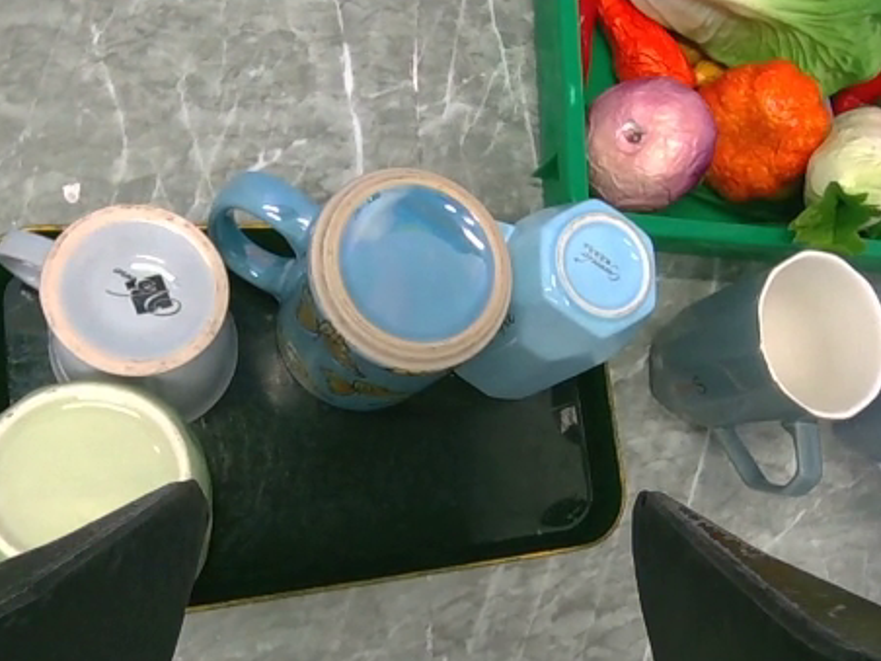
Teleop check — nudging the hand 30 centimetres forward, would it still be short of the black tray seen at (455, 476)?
nope

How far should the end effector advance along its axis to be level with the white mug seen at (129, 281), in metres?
0.139 metres or so.

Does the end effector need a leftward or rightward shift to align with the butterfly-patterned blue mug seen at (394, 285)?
Looks like left.

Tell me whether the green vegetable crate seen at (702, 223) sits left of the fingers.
nope

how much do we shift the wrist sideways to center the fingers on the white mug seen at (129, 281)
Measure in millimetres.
Looks like 116 millimetres to the left.

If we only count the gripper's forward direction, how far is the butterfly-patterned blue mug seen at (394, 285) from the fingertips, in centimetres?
That'd be 14.3 centimetres.

